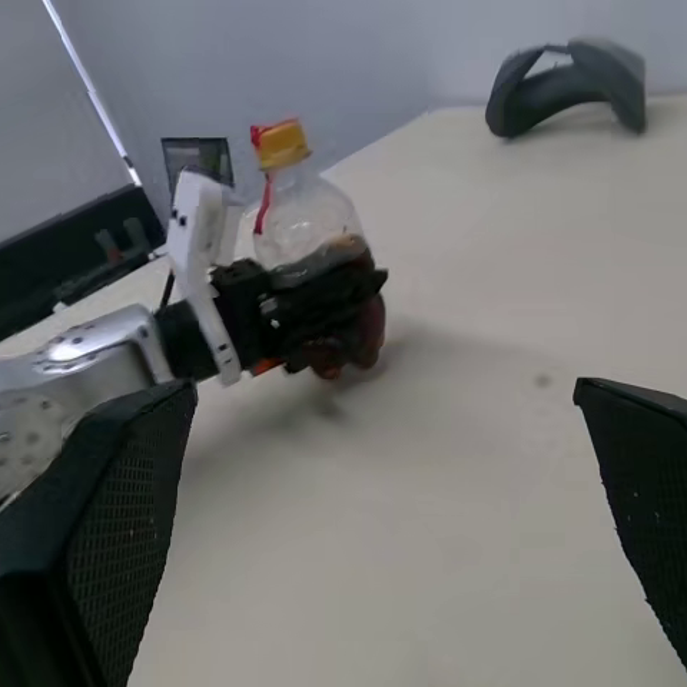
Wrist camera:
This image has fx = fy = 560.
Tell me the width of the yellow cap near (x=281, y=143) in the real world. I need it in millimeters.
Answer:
30
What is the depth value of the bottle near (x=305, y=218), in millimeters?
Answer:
332
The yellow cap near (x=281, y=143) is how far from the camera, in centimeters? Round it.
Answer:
32
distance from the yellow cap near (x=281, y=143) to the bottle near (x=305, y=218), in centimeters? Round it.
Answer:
4
